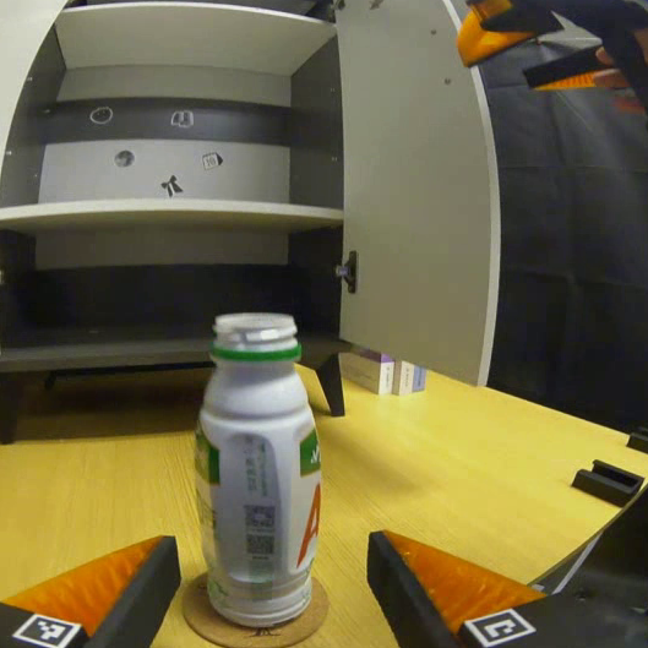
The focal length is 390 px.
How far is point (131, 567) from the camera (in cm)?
11.4
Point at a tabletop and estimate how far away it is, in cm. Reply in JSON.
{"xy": [3, 499], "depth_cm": 32.4}
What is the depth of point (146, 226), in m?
0.561
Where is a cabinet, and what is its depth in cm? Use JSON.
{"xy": [185, 174], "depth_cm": 68.7}
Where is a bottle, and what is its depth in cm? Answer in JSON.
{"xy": [257, 474], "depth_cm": 16.5}
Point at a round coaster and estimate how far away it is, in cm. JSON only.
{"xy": [254, 638], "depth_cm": 19.2}
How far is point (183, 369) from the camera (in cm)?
82.6
